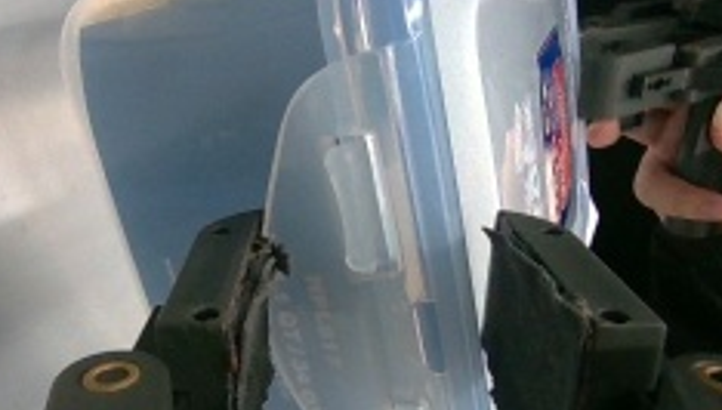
**Question:** Judge whether the spot at pixel (340, 100) lies more than 40 millimetres away from the camera. Return a boolean.
**Answer:** true

**Question:** What depth does the camera see the spot at pixel (612, 334) at? Spell it out.
**Answer:** seventy-six millimetres

**Question:** How far into the scene is the spot at pixel (492, 331), counting from the camera? Spell it out.
**Answer:** one hundred seven millimetres

